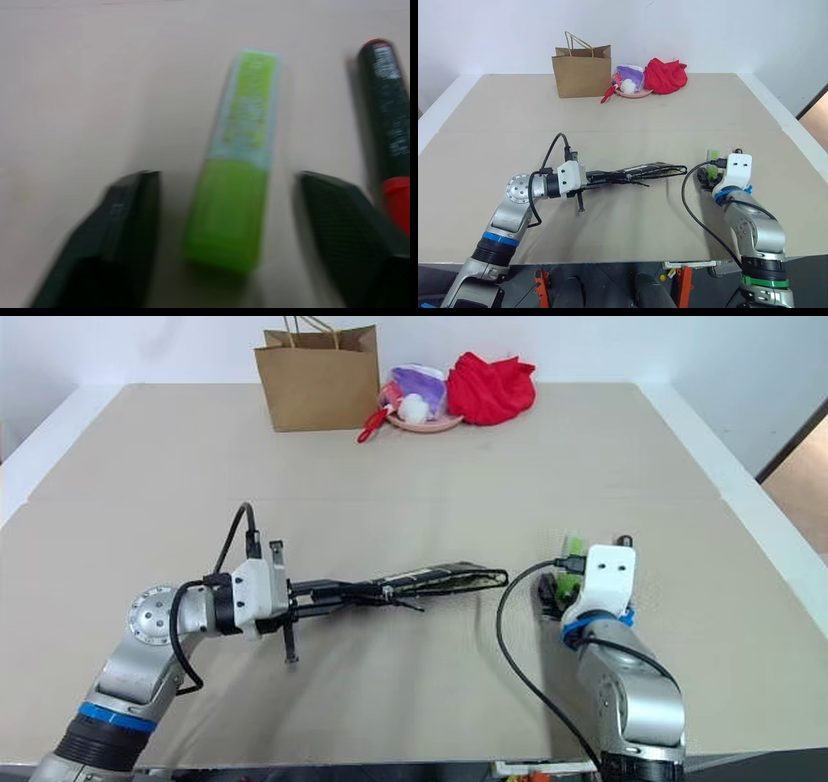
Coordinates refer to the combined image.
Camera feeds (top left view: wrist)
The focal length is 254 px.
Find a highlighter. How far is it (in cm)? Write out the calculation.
Location: (237, 160)
Opposite edges: (207, 156), (270, 164)
Size in pixels = √((270 − 207)² + (164 − 156)²) = 64 px
True size ≈ 2.3 cm
Distance from the camera = focal length × true size / size in pixels = 254 × 2.3 / 64 = 9.1 cm
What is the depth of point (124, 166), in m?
0.105
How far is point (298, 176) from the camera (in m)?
0.103
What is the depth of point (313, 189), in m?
0.085
